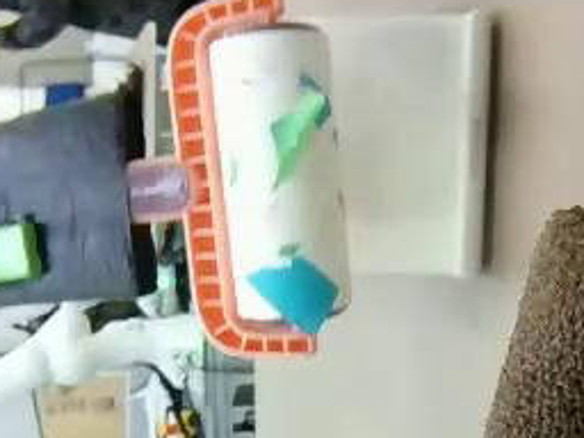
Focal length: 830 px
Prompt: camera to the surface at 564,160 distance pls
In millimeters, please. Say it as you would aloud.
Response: Two hundred sixty-nine millimetres

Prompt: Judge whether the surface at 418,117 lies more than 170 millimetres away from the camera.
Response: Yep

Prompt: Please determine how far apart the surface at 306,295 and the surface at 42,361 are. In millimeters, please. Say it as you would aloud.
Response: One thousand eight hundred ninety-one millimetres

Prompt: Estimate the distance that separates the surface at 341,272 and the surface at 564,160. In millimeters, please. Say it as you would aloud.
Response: Eighty-five millimetres

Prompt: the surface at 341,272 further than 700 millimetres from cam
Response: Nope

